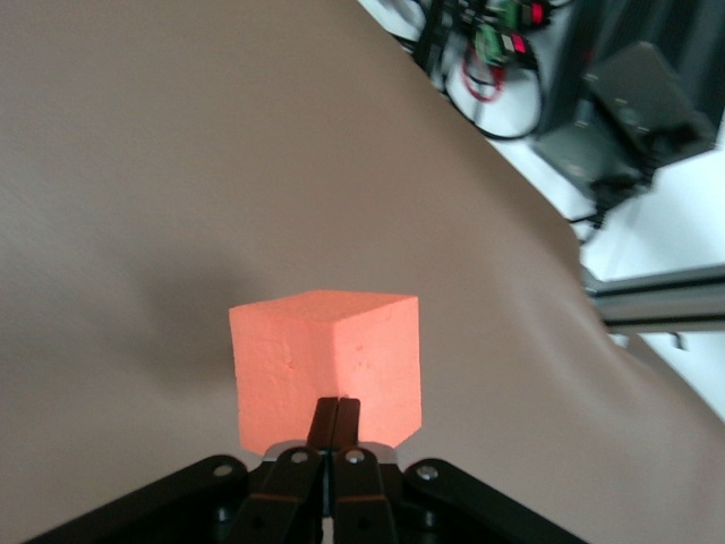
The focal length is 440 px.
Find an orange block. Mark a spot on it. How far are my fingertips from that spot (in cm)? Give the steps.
Where the fingertips would meet: pixel (338, 442), depth ≈ 16.4 cm
Orange block: pixel (323, 370), depth ≈ 16.1 cm
Ahead = object depth − fingertip depth = 16.1 − 16.4 = -0.3 cm
Right of the fingertips ≈ -0.5 cm
Down from the fingertips ≈ -2.8 cm
Total distance = √(ahead² + right² + down²) = √((-0.3)² + (-0.5)² + (-2.8)²) = 2.9 cm
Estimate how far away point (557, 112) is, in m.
0.406
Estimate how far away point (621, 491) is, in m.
0.398
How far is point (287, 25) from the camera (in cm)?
31.1
